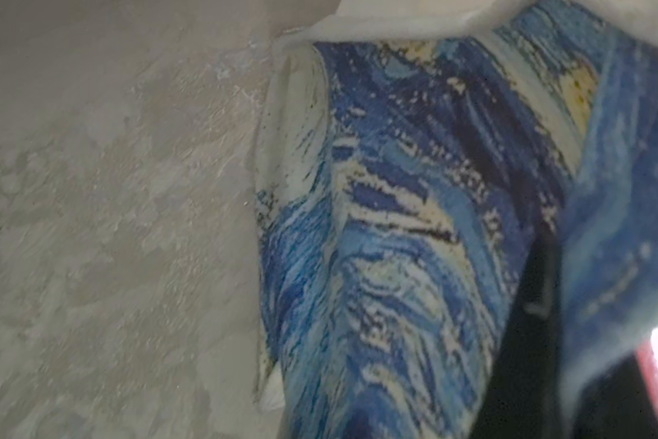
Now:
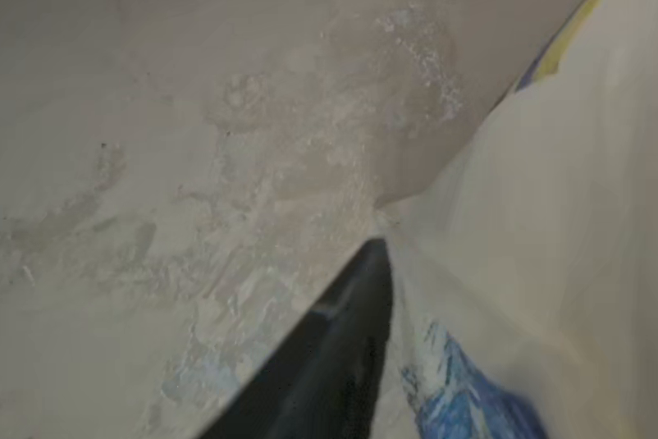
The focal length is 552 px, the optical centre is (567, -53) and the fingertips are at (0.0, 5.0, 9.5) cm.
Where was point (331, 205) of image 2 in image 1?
[147, 302]
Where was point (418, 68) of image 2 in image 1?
[262, 119]
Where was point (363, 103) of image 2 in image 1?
[189, 170]
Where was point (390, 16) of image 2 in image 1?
[224, 59]
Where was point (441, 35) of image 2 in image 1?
[291, 78]
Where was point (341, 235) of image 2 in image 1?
[161, 339]
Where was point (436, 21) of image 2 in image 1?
[285, 62]
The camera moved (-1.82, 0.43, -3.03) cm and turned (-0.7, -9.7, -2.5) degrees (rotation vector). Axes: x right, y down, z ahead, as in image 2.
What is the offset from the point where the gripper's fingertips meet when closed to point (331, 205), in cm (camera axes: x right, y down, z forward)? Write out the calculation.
Match in image 1: (147, 302)
Lens distortion: small
With the camera's turn undone = (147, 302) rotated by (0.7, 9.7, 2.5) degrees = (268, 242)
Disparity in x = 268 - 331 = -63 px
Pixels from centre = 268 - 567 = -299 px
Depth = (focal length * move right - pixels from centre * move ahead) / disparity = (552 * (-1.82) - (-299) * (-3.03)) / (-63) = (-1004.64 - 905.97) / (-63) = -1910.61 / (-63) = 30.3 cm
Right of the camera: about -12.9 cm
Down from the camera: about 13.3 cm
Offset = (right, down, depth) - fingertips = (-12.9, 13.3, 30.3) - (0.0, 5.0, 9.5) = (-12.9, 8.3, 20.8) cm
Would the fingertips close on that exact spot? no
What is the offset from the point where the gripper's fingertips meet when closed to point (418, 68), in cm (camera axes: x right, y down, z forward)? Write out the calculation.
Match in image 1: (262, 119)
Lens distortion: small
With the camera's turn undone = (262, 119) rotated by (0.7, 9.7, 2.5) degrees = (369, 89)
Disparity in x = 369 - 418 = -49 px
Pixels from centre = 369 - 567 = -198 px
Depth = (focal length * move right - pixels from centre * move ahead) / disparity = (552 * (-1.82) - (-198) * (-3.03)) / (-49) = (-1004.64 - 599.94) / (-49) = -1604.58 / (-49) = 32.7 cm
Right of the camera: about -8.8 cm
Down from the camera: about 6.7 cm
Offset = (right, down, depth) - fingertips = (-8.8, 6.7, 32.7) - (0.0, 5.0, 9.5) = (-8.8, 1.7, 23.2) cm
Would the fingertips close on that exact spot? no
